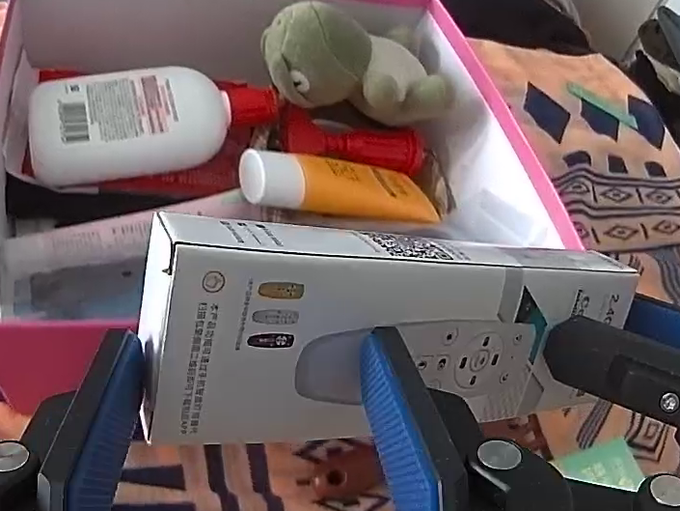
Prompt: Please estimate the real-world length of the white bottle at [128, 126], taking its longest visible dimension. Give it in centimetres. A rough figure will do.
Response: 15 centimetres.

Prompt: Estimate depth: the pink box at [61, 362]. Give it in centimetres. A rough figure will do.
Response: 23 centimetres.

